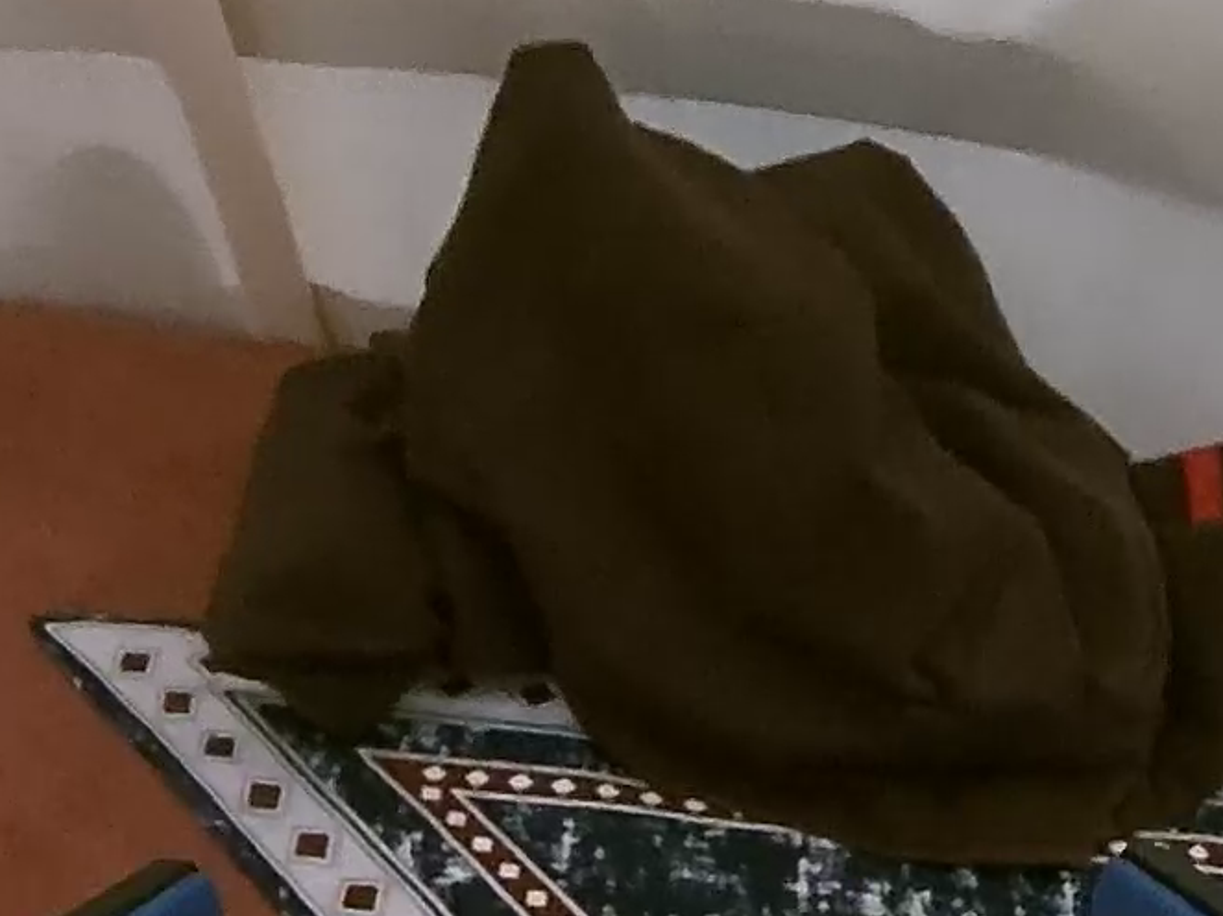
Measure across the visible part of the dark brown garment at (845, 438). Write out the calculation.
Physical size ≈ 18.4 cm
Edges: (723, 805), (929, 187)
Size in the image = √((929 - 723)² + (805 - 187)²) = 651 px
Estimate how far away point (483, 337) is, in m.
0.368
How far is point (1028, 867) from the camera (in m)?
0.346
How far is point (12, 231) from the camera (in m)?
0.515
